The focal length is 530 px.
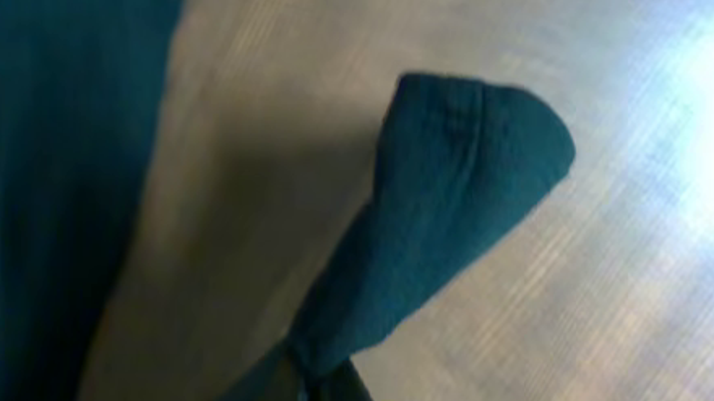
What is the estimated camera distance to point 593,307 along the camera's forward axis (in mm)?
226

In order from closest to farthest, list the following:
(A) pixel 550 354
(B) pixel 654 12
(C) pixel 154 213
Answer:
(B) pixel 654 12
(A) pixel 550 354
(C) pixel 154 213

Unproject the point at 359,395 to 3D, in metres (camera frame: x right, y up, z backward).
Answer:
(0.000, -0.027, -0.075)

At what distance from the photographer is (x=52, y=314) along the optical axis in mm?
278

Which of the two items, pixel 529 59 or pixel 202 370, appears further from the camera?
pixel 202 370

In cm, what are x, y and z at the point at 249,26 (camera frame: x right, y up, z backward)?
(-5.0, 8.0, -23.7)

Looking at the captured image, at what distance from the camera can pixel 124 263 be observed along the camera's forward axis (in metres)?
0.266

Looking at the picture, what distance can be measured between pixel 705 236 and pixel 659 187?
25 mm

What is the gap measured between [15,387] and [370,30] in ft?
0.914

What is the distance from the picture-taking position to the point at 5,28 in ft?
0.854

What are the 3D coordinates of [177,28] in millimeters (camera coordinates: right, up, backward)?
(-86, 83, -243)

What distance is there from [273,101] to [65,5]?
0.403 feet

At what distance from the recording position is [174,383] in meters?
0.269

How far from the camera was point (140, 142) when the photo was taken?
0.255m

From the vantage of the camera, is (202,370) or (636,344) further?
(202,370)

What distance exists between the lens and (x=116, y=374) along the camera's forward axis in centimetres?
27.6

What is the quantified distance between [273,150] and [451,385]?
0.437 ft

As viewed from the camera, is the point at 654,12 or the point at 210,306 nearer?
the point at 654,12

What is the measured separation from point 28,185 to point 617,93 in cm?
28.8

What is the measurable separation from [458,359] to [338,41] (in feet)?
0.492

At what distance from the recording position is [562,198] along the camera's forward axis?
22.2 cm

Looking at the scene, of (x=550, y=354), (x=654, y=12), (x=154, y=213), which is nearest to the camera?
(x=654, y=12)

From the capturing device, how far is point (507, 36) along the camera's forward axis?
0.218 metres
